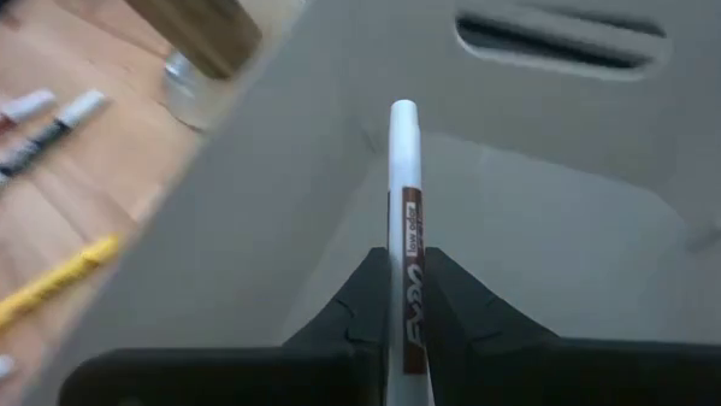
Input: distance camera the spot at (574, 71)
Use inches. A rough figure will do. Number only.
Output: 5
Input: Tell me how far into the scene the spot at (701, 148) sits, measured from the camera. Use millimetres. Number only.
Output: 116
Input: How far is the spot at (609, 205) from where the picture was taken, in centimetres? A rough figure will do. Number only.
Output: 14
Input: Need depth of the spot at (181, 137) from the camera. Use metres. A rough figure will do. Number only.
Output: 0.23
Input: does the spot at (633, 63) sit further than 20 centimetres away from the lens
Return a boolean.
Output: False
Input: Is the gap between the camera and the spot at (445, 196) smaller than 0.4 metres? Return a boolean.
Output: True
